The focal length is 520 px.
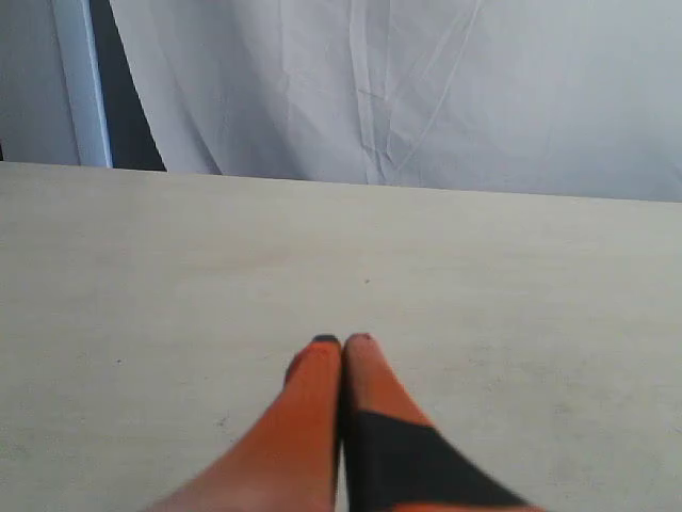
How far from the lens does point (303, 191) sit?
0.669 meters

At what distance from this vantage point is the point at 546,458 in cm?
33.0

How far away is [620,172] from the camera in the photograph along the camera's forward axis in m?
0.840

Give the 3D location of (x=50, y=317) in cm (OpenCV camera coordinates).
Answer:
(-22.8, 6.7, 41.9)

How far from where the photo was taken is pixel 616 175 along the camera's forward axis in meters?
0.842

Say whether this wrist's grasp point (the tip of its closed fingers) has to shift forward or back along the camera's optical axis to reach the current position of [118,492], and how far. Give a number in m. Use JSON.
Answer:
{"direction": "forward", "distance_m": 0.172}

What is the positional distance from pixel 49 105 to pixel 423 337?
952 millimetres

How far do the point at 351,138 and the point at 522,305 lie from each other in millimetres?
428

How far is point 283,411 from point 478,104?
774mm

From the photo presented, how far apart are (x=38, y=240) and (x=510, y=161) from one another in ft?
2.159

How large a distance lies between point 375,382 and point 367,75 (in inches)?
28.66

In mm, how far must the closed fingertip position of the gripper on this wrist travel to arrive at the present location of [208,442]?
240

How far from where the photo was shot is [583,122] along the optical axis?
2.640 feet

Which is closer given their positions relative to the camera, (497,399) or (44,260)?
(497,399)

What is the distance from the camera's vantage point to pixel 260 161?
0.846 meters

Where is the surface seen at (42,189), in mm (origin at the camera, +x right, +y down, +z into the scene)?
(-349, -50, 623)

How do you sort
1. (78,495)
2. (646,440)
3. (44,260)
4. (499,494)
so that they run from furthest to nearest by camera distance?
1. (44,260)
2. (646,440)
3. (78,495)
4. (499,494)

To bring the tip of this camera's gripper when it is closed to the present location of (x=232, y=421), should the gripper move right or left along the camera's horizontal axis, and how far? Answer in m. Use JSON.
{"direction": "left", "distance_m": 0.070}

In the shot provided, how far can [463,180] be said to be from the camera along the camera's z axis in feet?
2.782

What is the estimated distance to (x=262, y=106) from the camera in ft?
2.617

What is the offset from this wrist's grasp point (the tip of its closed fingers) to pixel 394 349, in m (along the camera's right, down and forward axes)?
(0.042, 0.060, 0.293)

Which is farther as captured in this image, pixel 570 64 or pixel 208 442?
pixel 570 64

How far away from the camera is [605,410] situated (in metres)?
0.369

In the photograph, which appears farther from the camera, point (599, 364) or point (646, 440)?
point (599, 364)

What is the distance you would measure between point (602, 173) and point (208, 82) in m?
0.632

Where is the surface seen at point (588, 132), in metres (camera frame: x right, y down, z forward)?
(0.382, -0.152, 0.811)

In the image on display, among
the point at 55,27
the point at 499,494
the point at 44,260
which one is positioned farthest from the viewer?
the point at 55,27
